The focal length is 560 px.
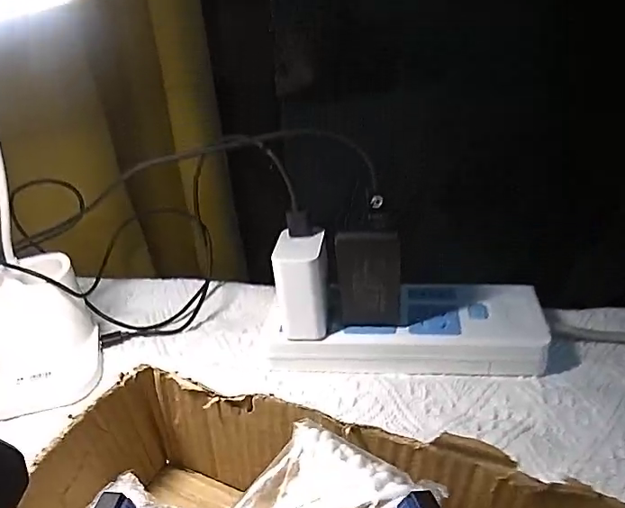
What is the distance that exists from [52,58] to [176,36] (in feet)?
0.376

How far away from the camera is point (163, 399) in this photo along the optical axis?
26.0cm

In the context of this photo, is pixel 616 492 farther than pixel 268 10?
No

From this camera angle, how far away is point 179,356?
14.99 inches

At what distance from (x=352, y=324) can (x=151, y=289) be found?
0.185 m

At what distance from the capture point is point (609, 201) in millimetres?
738

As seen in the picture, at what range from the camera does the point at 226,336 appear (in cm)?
39.9

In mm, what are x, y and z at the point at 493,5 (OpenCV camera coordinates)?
(238, -333, 654)

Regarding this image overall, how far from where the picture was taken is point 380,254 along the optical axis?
12.96 inches

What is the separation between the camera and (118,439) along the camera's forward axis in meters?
0.250

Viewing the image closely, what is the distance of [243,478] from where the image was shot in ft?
0.837

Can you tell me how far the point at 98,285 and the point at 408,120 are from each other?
47.3 centimetres

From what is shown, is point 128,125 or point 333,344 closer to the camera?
point 333,344

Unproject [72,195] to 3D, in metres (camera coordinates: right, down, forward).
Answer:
(-0.226, -0.062, 0.495)

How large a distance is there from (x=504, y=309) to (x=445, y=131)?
0.434 metres

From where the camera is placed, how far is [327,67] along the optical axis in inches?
28.26

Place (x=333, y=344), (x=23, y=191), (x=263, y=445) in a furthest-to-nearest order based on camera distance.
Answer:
1. (x=23, y=191)
2. (x=333, y=344)
3. (x=263, y=445)

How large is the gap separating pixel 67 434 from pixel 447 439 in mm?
165

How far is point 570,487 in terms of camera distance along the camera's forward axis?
17.5 centimetres

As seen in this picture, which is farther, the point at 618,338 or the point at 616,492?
the point at 618,338

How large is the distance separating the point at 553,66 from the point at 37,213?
0.650 m

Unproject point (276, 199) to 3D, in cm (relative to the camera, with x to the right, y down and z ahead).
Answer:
(-4.3, -6.7, 67.6)

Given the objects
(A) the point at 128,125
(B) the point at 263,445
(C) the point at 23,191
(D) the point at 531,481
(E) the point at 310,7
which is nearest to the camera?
(D) the point at 531,481
